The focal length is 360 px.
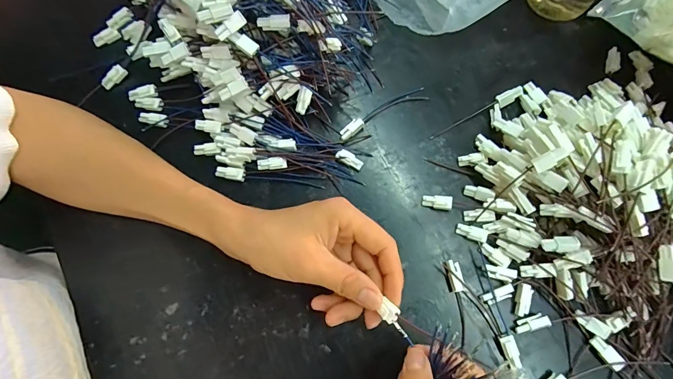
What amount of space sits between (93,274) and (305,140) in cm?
20.4

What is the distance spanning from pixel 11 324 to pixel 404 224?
27.0 centimetres

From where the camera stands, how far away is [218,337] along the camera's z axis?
0.939ft

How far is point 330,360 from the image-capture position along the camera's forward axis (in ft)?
0.91

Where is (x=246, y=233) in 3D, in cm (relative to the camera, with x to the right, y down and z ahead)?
(-6.0, 2.9, 24.5)

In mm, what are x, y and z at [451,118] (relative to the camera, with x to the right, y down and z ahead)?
(108, -67, 331)

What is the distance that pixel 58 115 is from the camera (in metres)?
0.28

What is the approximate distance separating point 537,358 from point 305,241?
20.3 cm

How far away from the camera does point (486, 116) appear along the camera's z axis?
331mm

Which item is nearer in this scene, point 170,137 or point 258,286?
point 258,286

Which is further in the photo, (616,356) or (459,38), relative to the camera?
(459,38)

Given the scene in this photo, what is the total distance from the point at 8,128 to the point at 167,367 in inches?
8.37

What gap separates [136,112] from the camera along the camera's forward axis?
1.119 feet

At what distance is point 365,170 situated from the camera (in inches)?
12.60

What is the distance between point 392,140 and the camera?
0.33m

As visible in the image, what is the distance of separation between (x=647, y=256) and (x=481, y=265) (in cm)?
11.5

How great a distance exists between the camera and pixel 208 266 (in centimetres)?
30.0

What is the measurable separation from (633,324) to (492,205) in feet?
0.44

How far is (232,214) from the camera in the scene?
257 millimetres

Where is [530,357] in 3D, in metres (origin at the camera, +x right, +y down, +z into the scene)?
(0.150, 0.129, 0.272)

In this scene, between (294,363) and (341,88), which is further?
(341,88)
